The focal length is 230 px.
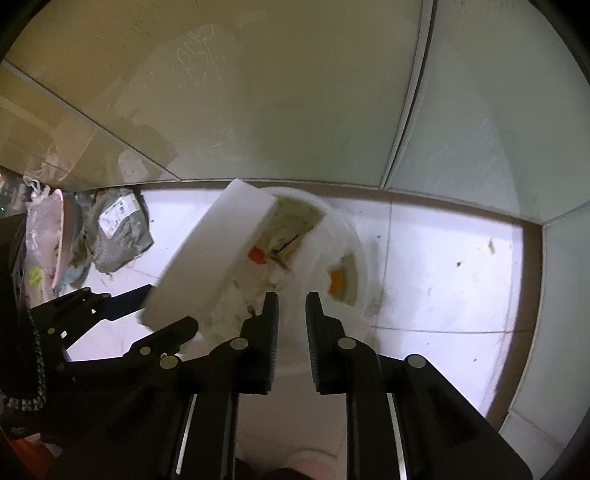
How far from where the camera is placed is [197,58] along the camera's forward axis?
99 mm

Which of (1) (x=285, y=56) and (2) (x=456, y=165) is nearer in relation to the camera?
(1) (x=285, y=56)

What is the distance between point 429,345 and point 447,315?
63 mm

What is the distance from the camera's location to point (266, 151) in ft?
0.769

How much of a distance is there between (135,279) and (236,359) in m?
0.553

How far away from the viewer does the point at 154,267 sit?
0.467 m

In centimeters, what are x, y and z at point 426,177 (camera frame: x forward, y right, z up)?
(21.9, 15.9, 7.7)

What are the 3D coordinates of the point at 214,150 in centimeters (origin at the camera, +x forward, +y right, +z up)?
(23.9, -8.7, 11.0)

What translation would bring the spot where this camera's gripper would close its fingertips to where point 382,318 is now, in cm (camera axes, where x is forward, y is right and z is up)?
(21.2, 15.5, -8.7)

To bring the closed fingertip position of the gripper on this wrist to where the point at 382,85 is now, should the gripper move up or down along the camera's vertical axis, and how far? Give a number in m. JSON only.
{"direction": "up", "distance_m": 0.138}

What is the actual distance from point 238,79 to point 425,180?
22.8 cm

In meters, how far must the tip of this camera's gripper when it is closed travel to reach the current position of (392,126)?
0.156

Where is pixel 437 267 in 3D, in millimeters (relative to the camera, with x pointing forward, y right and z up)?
(331, 257, -40)

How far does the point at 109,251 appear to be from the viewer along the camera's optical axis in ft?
1.424

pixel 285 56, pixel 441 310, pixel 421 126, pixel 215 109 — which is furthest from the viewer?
pixel 441 310

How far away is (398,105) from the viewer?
12.4 cm

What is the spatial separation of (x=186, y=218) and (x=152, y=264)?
0.145 metres

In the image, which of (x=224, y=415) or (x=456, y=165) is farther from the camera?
(x=456, y=165)

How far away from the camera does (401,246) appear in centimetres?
35.2

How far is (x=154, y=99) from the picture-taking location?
137 millimetres

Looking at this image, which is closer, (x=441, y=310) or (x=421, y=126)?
(x=421, y=126)

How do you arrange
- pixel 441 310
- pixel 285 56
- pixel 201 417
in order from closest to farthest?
pixel 201 417 < pixel 285 56 < pixel 441 310

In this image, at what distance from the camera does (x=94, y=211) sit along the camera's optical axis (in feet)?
1.400

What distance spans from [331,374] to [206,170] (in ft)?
1.021

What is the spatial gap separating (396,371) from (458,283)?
1.214 ft

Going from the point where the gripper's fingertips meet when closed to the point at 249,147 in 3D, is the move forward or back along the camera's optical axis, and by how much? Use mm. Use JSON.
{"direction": "forward", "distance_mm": 99}

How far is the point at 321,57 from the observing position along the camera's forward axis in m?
0.097
